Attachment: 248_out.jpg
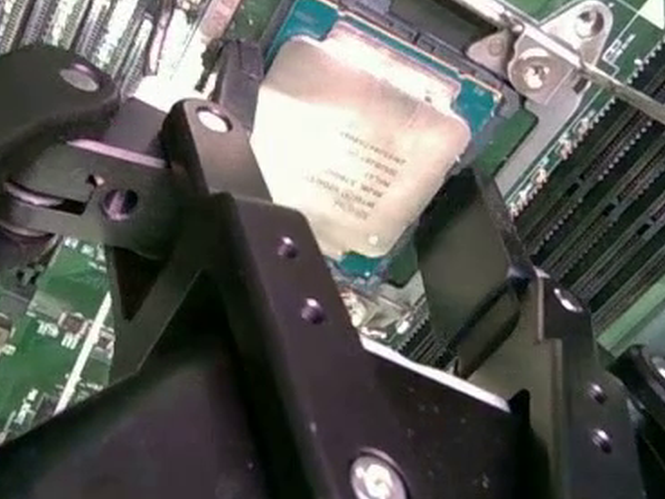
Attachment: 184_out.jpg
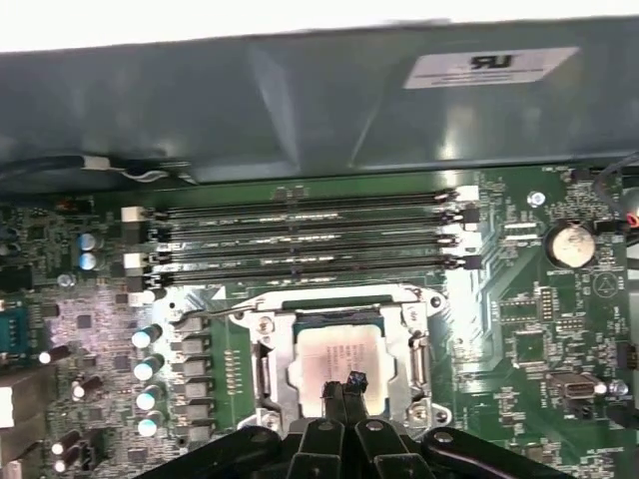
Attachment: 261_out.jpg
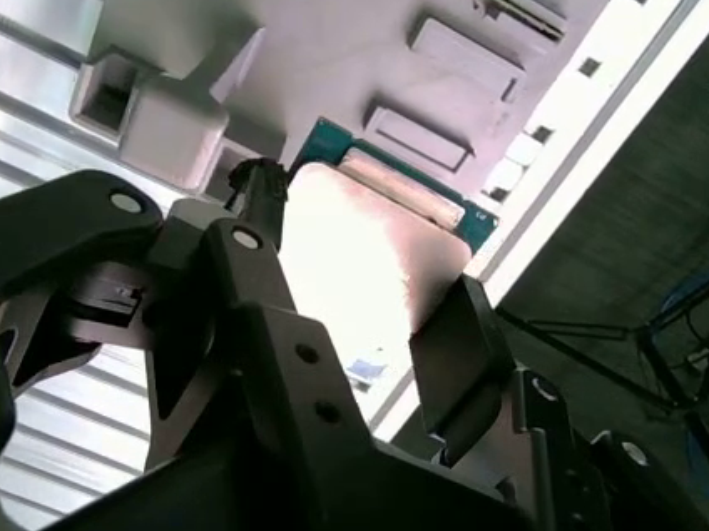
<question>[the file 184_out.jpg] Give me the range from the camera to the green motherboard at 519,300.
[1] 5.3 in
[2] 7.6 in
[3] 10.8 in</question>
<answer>2</answer>
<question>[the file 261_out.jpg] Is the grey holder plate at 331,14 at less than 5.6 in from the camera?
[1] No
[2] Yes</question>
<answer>1</answer>
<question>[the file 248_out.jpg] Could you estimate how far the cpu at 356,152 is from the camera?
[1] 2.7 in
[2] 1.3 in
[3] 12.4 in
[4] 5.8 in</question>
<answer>4</answer>
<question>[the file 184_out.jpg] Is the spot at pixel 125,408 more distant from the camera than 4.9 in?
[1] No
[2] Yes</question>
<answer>2</answer>
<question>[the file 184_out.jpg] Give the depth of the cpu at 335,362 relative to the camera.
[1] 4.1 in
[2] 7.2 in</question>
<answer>2</answer>
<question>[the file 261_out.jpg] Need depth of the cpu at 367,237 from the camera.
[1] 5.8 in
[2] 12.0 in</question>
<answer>1</answer>
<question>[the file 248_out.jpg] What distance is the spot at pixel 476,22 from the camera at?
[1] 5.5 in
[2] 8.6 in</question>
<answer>1</answer>
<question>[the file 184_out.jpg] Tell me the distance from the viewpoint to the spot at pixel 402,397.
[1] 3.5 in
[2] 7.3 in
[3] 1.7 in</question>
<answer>2</answer>
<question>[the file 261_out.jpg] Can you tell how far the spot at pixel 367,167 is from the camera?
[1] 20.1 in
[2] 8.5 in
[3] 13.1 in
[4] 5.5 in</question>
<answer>4</answer>
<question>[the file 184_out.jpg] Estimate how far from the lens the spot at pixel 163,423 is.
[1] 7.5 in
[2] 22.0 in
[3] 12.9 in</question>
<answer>1</answer>
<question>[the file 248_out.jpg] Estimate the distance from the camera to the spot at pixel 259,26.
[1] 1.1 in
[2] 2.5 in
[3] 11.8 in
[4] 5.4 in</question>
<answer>4</answer>
